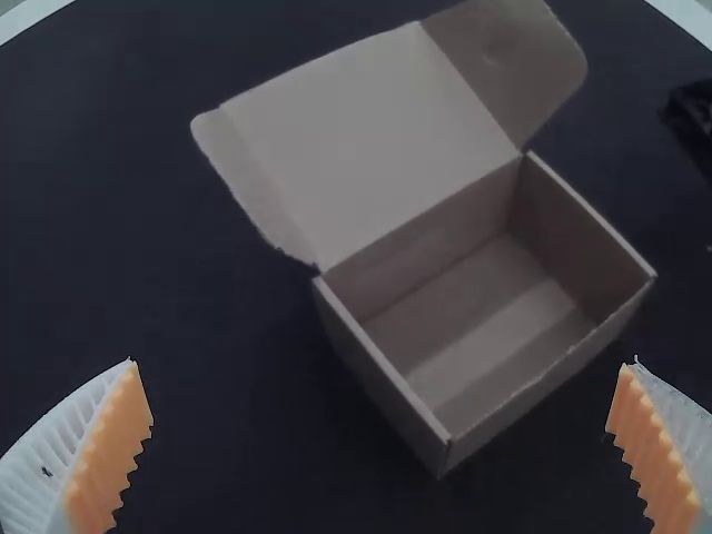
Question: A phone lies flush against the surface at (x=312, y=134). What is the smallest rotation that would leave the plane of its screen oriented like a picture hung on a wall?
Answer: 67°.

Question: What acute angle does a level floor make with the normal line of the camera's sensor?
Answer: 57°.

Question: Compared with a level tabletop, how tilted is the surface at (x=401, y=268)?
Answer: 89°.

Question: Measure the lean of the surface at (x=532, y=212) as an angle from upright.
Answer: 1°.

